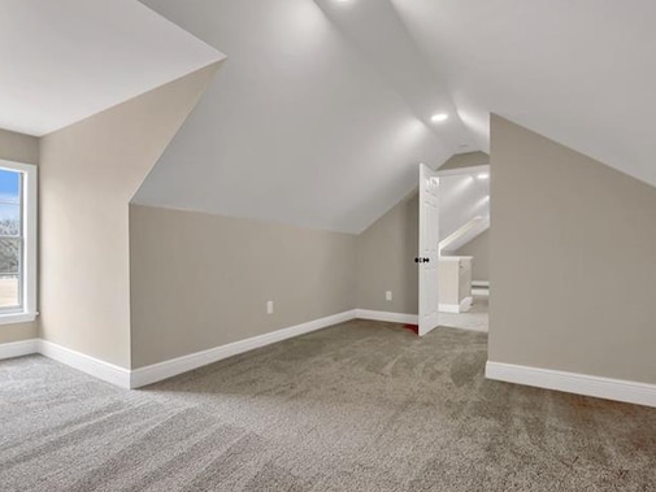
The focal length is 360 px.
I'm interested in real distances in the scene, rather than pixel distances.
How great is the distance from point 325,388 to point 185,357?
118 cm

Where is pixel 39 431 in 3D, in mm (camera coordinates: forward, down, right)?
(1856, 1031, -1601)

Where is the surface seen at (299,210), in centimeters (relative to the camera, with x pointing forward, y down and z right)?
(403, -39, -33)

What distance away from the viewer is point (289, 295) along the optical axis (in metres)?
4.11

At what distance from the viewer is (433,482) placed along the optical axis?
152 cm

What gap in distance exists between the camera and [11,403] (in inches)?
86.4

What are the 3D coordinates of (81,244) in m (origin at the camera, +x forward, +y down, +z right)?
(2.89, -0.01, -2.08)

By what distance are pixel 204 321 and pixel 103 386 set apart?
0.86 m

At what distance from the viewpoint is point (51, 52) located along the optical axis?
1.91 m

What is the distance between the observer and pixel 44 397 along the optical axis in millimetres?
2289

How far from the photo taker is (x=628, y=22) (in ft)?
4.41

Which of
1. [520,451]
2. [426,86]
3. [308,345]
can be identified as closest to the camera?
[520,451]

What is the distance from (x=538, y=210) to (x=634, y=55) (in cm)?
148

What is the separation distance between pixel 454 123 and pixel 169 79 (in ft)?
8.93

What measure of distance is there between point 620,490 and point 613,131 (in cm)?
184

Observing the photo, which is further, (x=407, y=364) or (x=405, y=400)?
(x=407, y=364)

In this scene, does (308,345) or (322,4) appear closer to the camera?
(322,4)

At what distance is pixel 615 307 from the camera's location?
2576mm

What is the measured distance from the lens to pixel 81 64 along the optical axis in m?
2.05

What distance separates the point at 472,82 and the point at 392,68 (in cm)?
55

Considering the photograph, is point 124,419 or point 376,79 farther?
point 376,79

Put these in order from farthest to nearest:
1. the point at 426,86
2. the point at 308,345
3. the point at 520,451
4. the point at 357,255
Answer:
1. the point at 357,255
2. the point at 308,345
3. the point at 426,86
4. the point at 520,451

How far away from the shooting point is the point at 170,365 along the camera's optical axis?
2.71 metres
